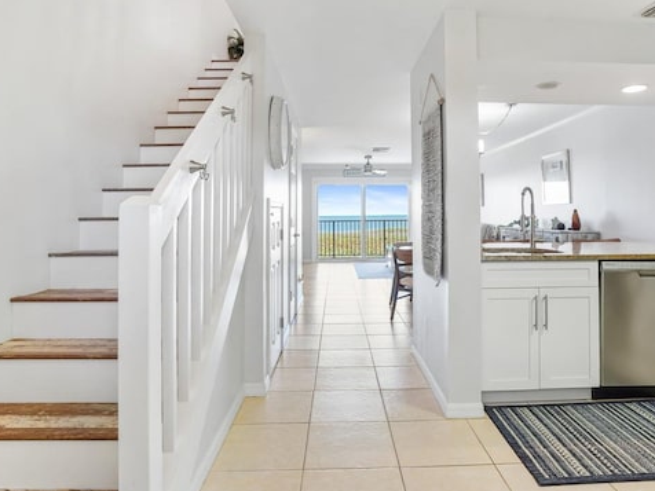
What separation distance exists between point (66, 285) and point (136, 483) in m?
1.40

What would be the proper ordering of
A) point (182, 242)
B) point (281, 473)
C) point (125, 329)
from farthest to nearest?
1. point (281, 473)
2. point (182, 242)
3. point (125, 329)

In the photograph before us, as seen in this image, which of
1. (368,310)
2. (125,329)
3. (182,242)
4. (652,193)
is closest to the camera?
(125,329)

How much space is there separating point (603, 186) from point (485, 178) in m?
4.21

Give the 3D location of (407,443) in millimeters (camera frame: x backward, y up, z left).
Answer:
(-2271, -1039, -426)

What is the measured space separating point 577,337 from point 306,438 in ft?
5.82

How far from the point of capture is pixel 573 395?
272 centimetres

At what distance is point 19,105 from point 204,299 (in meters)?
1.28

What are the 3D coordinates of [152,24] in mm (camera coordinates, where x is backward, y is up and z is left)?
(-3577, 1766, 1388)

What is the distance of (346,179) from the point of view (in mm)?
11330

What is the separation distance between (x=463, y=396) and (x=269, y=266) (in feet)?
5.18

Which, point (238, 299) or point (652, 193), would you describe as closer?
point (238, 299)

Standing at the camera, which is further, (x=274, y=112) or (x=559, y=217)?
(x=559, y=217)

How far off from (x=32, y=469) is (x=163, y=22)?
346 cm

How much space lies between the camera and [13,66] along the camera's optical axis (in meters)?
2.11

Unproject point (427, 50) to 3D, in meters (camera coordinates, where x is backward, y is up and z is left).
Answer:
(-3.07, 1.39, -0.72)

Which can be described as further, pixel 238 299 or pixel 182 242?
pixel 238 299

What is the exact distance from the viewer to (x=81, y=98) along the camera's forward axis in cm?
264

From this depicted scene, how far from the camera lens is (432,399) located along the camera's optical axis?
284 centimetres

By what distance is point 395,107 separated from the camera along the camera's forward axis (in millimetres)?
4877

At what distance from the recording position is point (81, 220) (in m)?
2.64

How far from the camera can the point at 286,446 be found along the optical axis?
2273mm

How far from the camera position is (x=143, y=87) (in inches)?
133
